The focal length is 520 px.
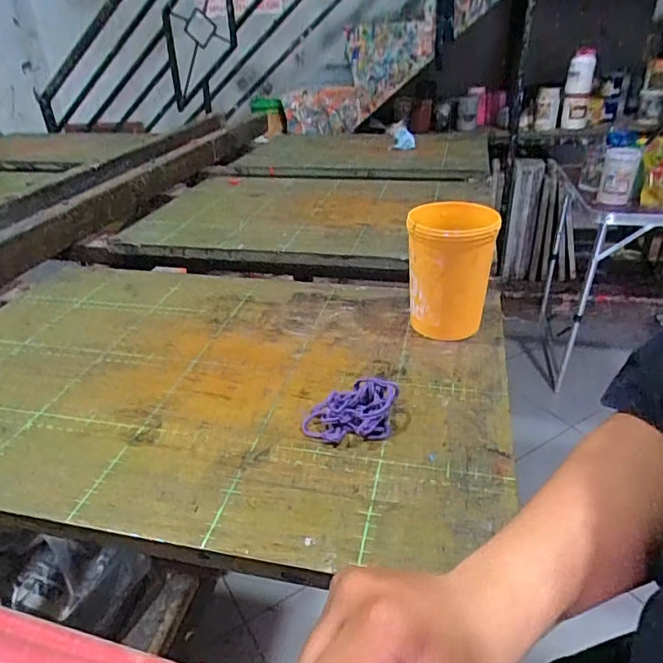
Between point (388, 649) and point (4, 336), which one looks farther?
point (4, 336)

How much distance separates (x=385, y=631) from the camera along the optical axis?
199mm

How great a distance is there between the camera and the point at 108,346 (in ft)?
1.881

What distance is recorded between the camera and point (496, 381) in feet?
1.604

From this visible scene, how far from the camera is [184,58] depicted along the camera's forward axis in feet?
8.239

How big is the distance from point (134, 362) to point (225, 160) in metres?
1.075

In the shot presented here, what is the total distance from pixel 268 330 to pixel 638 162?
166.5 centimetres

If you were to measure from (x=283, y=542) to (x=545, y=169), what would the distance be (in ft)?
8.563

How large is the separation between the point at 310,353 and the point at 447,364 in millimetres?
138

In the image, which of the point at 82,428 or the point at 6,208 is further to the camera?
the point at 6,208

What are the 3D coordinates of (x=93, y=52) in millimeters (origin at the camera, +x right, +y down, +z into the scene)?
(-1101, -1290, 2419)

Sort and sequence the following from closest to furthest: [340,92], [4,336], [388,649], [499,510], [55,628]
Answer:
[388,649] < [55,628] < [499,510] < [4,336] < [340,92]

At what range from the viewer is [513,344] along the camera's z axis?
2.277 metres

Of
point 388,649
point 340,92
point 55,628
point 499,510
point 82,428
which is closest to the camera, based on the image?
point 388,649

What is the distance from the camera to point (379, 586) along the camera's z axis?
21.6cm

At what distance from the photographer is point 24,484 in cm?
39.7

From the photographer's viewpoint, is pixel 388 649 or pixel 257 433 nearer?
pixel 388 649

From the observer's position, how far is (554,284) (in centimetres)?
266.9

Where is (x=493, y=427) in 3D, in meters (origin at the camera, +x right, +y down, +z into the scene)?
(0.134, 0.080, 0.434)

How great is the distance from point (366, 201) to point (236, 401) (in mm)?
629

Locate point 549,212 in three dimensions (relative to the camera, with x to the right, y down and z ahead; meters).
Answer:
(1.037, -0.566, 2.493)

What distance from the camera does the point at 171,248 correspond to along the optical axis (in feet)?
2.778

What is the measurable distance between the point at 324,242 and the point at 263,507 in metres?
0.527
